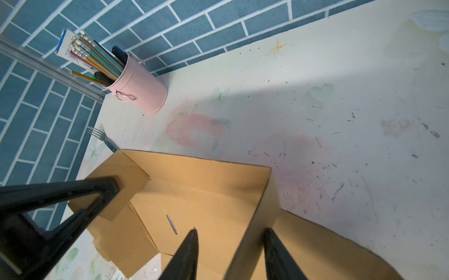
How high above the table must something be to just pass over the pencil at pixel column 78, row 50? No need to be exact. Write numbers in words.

Nineteen centimetres

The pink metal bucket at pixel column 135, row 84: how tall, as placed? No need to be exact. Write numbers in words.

Eleven centimetres

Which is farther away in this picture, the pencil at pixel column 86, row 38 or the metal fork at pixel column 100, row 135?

The metal fork

